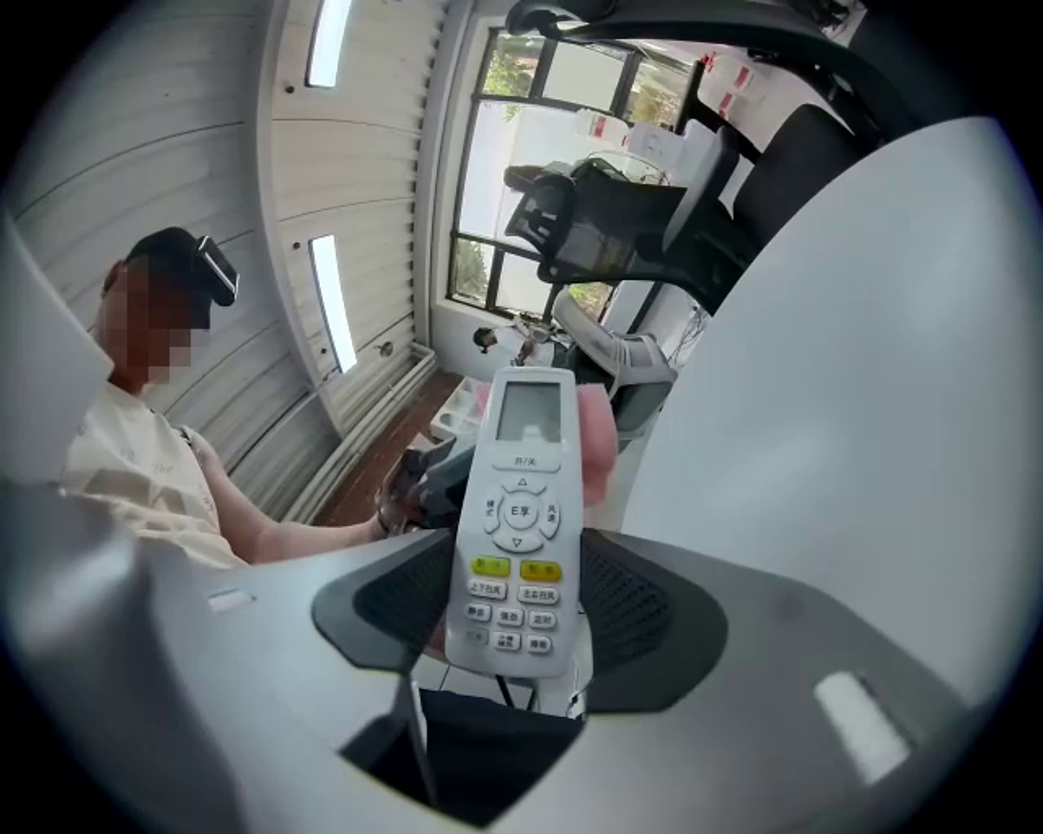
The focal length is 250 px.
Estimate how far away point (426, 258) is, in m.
2.65
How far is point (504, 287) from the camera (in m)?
3.12
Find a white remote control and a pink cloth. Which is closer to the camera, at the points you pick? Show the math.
White remote control: at (512, 613), depth ≈ 7.5 cm
Pink cloth: at (595, 406), depth ≈ 14.4 cm
Depths: 7.5 < 14.4
Closer: white remote control
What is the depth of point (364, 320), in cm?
237.9
